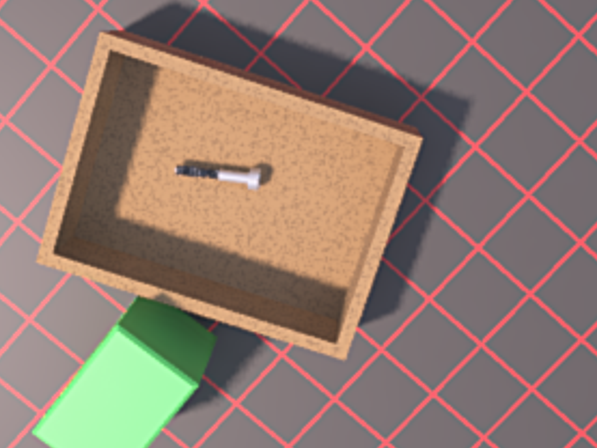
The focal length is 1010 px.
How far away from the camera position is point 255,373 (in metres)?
0.370

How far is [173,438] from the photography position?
37.6 cm

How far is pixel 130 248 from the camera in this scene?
14.13 inches

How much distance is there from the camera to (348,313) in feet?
1.090

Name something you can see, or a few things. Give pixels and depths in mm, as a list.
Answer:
- block (128, 388): 320 mm
- tray (216, 227): 356 mm
- bolt (223, 175): 346 mm

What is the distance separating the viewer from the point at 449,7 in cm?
33.9

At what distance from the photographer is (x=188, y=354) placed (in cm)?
33.5

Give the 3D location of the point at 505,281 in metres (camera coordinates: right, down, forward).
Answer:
(0.074, 0.020, 0.358)

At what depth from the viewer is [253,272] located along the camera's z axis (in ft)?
1.176

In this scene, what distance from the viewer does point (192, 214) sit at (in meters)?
0.355
